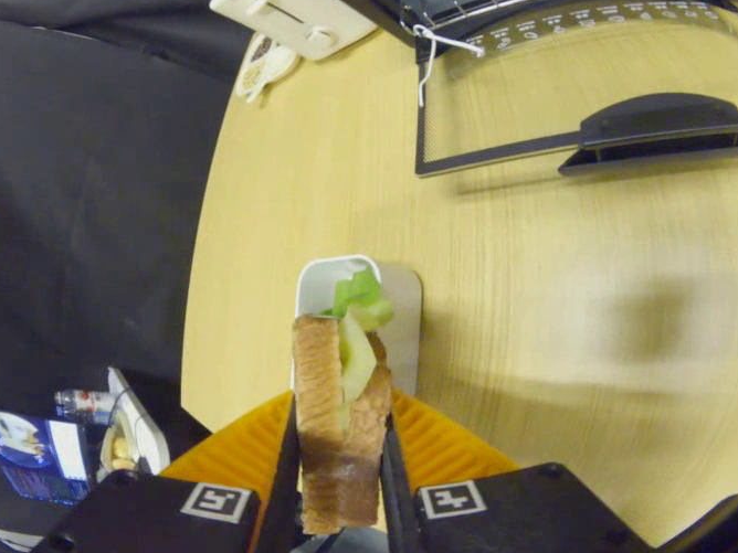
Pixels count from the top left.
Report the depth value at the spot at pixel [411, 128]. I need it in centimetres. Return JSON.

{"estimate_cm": 23.8}

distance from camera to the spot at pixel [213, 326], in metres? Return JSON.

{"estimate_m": 0.377}

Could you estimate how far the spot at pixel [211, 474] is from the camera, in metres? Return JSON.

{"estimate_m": 0.079}

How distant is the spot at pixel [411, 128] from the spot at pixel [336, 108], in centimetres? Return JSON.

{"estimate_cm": 9.9}

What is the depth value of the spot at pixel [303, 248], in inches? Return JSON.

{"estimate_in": 11.6}

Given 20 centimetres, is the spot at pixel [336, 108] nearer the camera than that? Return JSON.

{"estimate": false}

